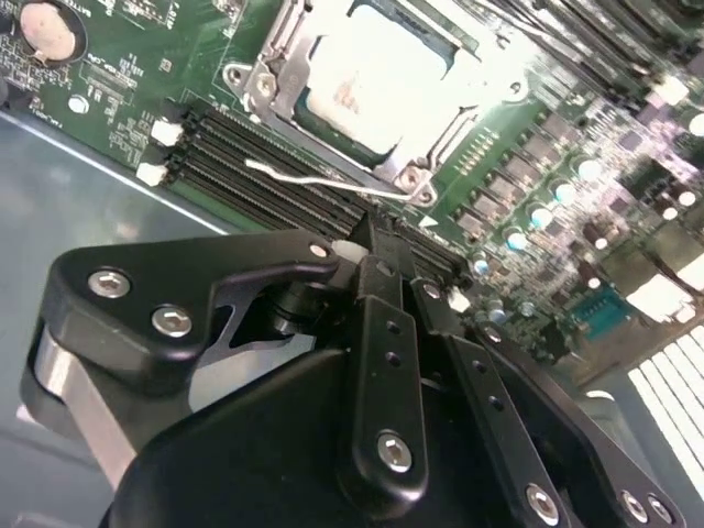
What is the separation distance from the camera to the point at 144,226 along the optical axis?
0.646 feet

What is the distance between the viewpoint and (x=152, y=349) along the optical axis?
6.4 cm

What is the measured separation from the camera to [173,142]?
172 mm

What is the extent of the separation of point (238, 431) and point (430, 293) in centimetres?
7.5

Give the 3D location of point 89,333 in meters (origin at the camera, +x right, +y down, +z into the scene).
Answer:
(-0.039, 0.011, 0.065)

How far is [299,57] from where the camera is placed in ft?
0.526

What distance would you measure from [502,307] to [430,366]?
13.8cm

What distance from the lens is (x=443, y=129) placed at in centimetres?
17.3

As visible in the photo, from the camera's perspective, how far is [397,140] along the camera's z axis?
0.175 metres

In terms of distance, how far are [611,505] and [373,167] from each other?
14.1 centimetres

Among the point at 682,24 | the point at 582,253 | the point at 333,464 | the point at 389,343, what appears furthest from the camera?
the point at 582,253

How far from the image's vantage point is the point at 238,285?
88 mm

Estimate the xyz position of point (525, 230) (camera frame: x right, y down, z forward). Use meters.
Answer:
(0.081, -0.015, 0.201)

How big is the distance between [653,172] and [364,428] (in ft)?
0.595

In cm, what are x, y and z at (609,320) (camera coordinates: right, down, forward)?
(12.8, 2.9, 21.3)

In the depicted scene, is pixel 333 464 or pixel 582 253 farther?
pixel 582 253

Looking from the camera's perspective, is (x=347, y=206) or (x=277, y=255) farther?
(x=347, y=206)

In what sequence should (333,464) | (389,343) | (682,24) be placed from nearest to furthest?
(333,464) < (389,343) < (682,24)

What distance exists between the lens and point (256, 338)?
105 mm

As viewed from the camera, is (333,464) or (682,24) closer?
(333,464)

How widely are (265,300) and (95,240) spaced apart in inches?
5.68

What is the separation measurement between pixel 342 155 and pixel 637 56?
0.373 ft

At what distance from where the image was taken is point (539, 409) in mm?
98
